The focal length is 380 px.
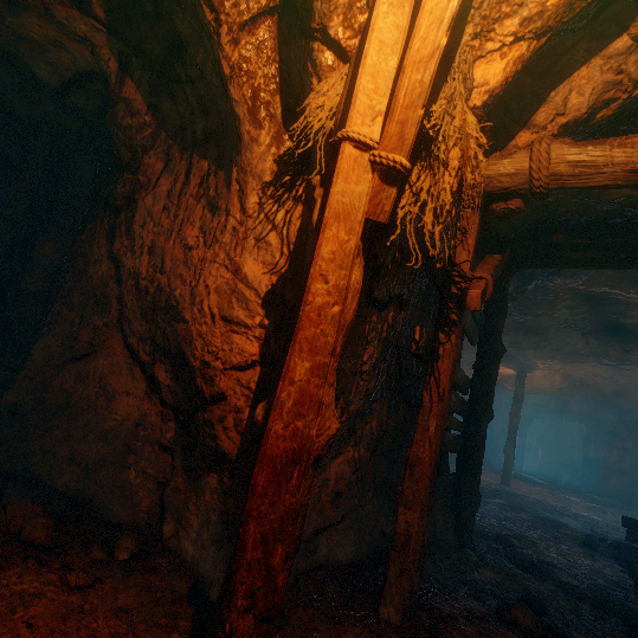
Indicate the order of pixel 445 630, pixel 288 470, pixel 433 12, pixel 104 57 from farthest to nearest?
1. pixel 104 57
2. pixel 445 630
3. pixel 433 12
4. pixel 288 470

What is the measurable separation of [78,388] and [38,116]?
3.95m

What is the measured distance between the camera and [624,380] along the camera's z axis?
52.7 feet

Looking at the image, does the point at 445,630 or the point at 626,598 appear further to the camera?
the point at 626,598

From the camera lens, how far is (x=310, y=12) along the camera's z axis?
2504mm

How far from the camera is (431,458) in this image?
10.6 ft

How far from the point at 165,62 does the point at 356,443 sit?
4.40 meters

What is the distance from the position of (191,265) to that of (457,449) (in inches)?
164

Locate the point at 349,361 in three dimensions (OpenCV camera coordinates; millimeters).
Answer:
(243, 355, 3082)

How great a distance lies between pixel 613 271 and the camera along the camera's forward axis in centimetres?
684

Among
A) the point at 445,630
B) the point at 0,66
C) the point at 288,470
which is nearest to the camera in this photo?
the point at 288,470

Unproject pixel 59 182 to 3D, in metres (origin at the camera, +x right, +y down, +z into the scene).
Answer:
(-3.97, -2.06, 5.71)

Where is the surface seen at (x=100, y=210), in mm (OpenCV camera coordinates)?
(-2724, -1339, 4648)

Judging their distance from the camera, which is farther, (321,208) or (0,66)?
(0,66)

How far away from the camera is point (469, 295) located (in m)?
3.38

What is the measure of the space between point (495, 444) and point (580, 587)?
72.8 feet

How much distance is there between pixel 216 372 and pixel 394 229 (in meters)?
1.78

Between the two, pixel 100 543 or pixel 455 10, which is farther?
pixel 100 543

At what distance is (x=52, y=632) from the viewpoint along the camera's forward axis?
1.89 meters

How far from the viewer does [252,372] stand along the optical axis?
292cm

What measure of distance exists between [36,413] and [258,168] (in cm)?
343

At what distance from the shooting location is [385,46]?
2219mm

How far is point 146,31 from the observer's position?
3.61 metres
